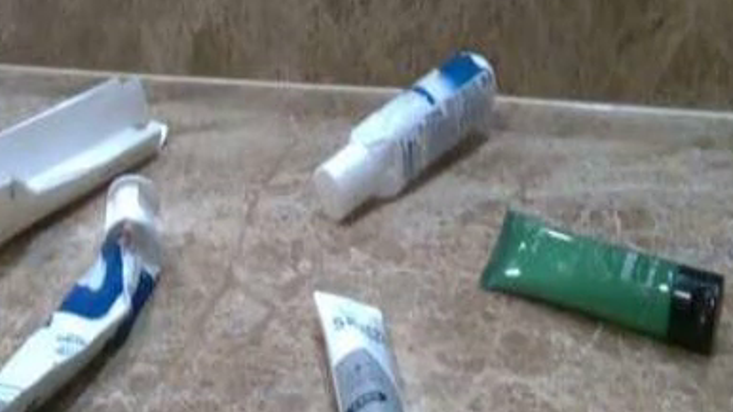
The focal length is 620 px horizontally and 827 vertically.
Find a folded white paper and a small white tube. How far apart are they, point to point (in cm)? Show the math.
Folded white paper: pixel (35, 166), depth ~ 38.0 cm
Small white tube: pixel (361, 388), depth ~ 23.2 cm
Offset in the image plane ~ 21.1 cm
Depth offset = 38.0 - 23.2 = 14.8 cm
Straight-line distance = sqrt(offset in the image plane**2 + depth offset**2) = sqrt(21.1**2 + 14.8**2) = 25.8 cm
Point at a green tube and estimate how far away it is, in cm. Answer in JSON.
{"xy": [597, 281], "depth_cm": 27.0}
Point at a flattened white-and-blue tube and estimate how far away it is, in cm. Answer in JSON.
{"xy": [52, 346], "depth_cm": 27.9}
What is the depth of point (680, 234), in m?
0.319
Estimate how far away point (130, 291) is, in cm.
30.3
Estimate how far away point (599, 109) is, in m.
0.433
